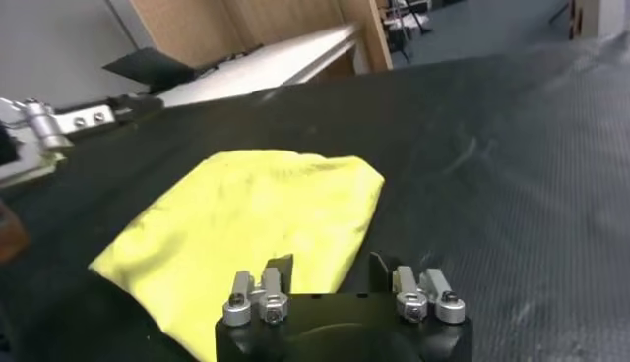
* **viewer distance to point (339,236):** 26 centimetres.
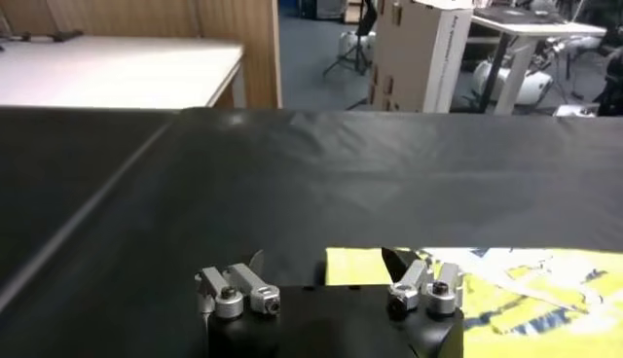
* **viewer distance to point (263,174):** 41 centimetres.
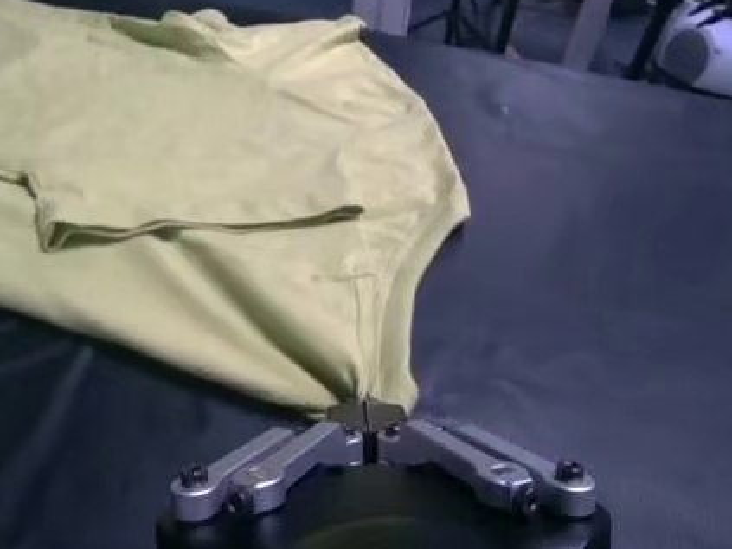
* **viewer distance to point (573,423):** 25 centimetres.
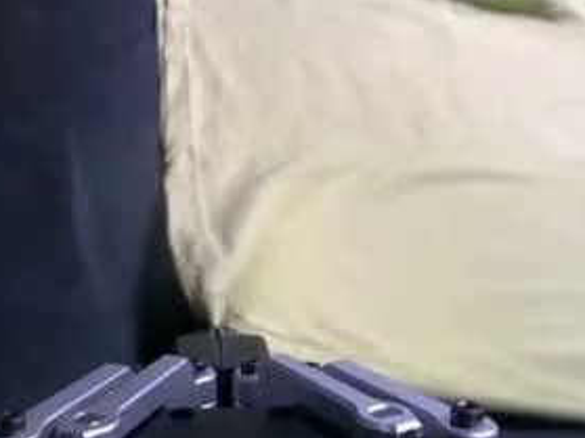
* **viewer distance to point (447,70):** 53 centimetres.
